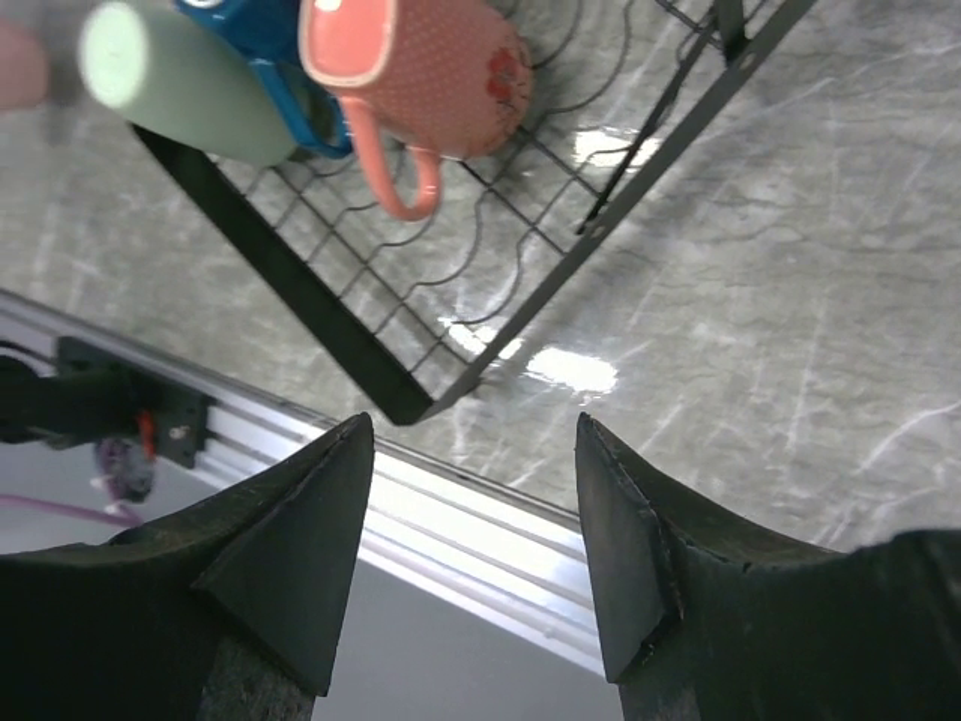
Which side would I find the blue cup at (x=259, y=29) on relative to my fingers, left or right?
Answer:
left
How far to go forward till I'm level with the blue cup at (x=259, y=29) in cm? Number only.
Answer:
21.0
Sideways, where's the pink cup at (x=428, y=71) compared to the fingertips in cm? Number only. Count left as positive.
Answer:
2.4
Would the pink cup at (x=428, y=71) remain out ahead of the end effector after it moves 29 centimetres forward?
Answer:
Nope
